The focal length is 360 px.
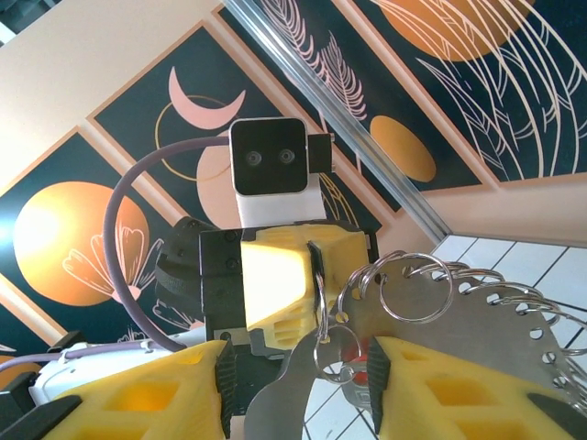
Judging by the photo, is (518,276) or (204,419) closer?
(204,419)

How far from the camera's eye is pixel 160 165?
778 mm

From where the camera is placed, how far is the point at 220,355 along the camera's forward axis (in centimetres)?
8.1

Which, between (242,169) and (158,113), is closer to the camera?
(242,169)

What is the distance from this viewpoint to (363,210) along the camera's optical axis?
33.90 inches

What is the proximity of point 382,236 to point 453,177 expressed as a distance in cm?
23.6

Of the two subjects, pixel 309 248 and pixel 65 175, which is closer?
pixel 309 248

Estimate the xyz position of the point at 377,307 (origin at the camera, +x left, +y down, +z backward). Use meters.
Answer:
(-0.028, 0.028, -0.121)

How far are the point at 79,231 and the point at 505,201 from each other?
2.701ft

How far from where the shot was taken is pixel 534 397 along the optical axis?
6.1 cm

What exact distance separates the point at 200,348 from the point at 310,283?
4.3 cm

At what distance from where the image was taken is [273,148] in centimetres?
19.9

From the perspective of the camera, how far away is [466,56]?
0.458 meters

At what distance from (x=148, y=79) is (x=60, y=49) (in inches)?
6.90

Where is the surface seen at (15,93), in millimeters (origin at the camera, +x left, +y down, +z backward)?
(557, -260, -719)

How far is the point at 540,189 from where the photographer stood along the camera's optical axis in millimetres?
532

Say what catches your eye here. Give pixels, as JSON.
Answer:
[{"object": "red key", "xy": [359, 376]}]

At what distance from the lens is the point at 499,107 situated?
18.86 inches
